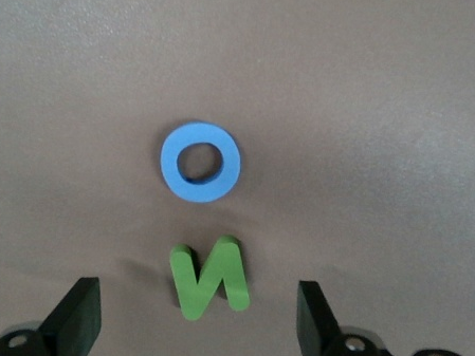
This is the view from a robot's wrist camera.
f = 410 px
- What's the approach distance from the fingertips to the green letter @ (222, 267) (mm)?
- 11 mm
